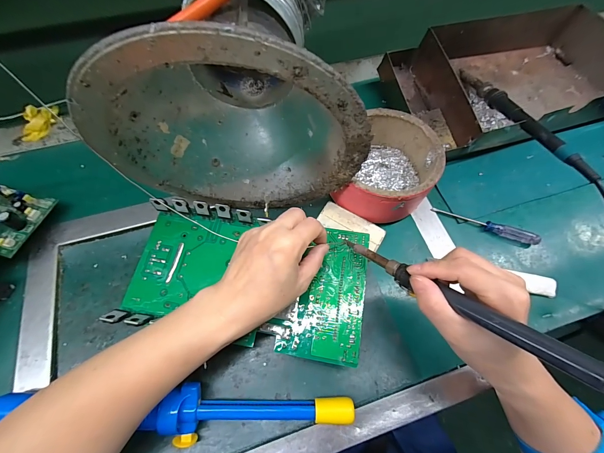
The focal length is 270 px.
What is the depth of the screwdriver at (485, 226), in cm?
32.0
